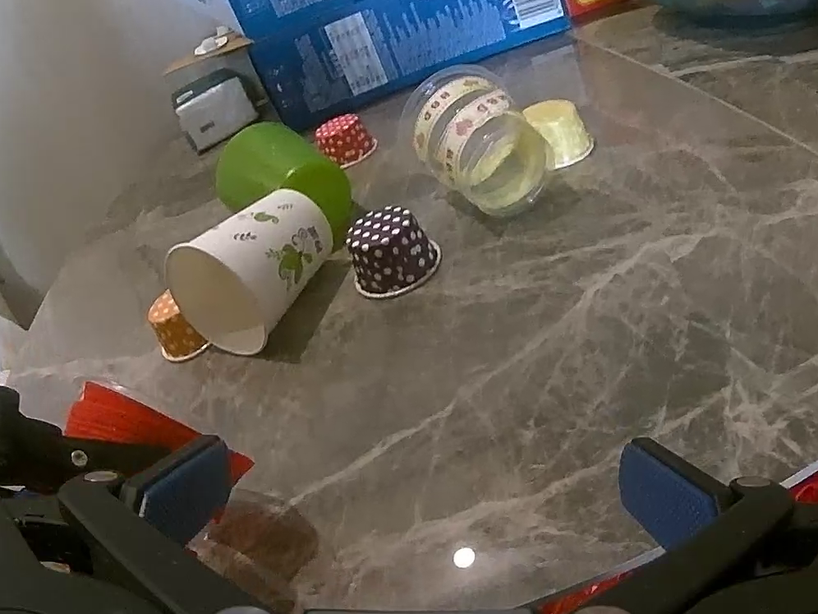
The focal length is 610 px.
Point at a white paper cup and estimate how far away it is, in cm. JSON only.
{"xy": [235, 280], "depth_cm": 29.0}
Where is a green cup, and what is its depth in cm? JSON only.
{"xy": [267, 158], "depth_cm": 37.3}
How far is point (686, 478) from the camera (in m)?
0.101
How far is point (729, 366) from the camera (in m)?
0.210
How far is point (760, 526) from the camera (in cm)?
7.4
